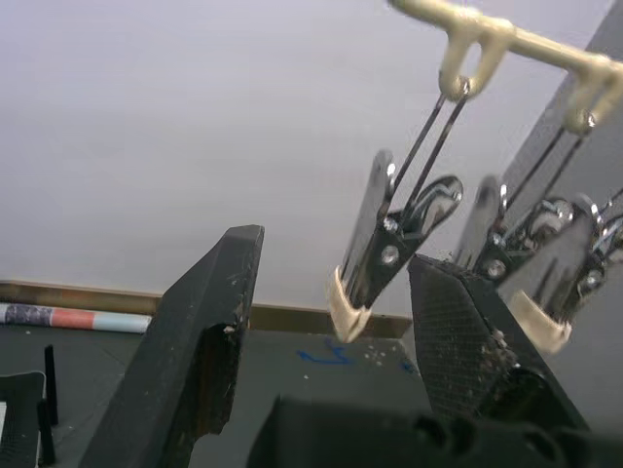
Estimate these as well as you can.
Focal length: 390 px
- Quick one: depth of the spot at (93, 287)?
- 78.3 centimetres
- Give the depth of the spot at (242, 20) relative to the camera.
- 54.4 centimetres
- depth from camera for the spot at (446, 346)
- 8.2 centimetres
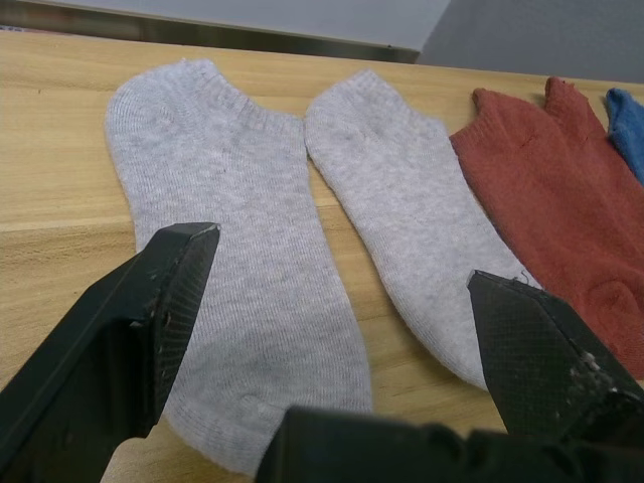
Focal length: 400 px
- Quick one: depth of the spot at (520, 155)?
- 28.4 centimetres
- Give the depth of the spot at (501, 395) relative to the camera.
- 8.5 centimetres
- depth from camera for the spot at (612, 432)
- 6.2 centimetres
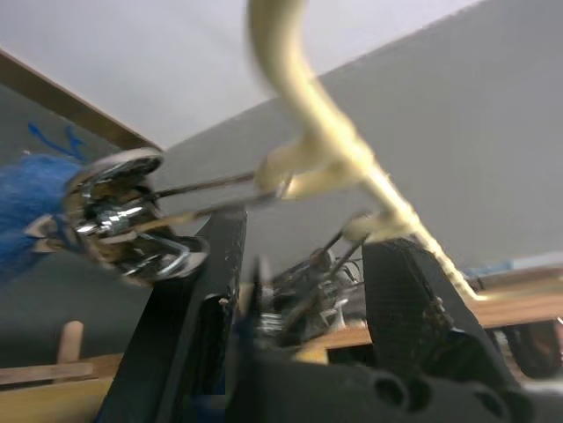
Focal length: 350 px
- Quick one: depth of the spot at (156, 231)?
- 7.0 centimetres
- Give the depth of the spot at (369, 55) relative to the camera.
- 66.6 centimetres
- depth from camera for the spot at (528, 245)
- 52.1 centimetres
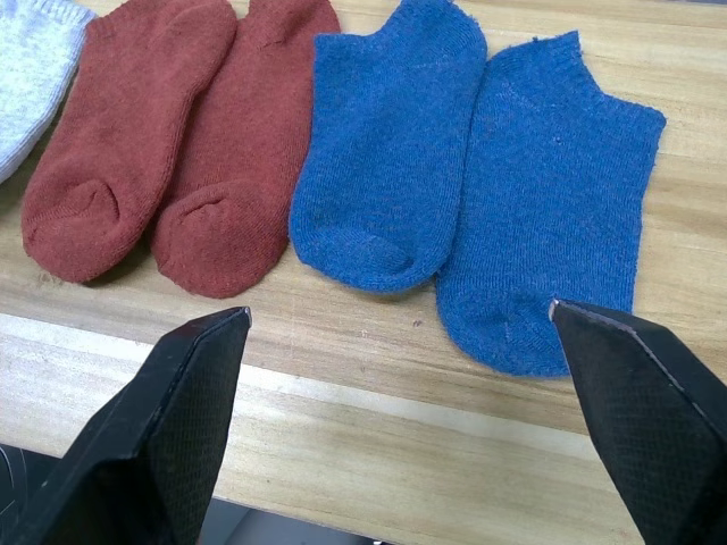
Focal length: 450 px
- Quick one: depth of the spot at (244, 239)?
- 18.9 centimetres
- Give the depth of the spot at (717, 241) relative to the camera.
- 18.6 centimetres
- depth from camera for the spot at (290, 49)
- 22.9 centimetres
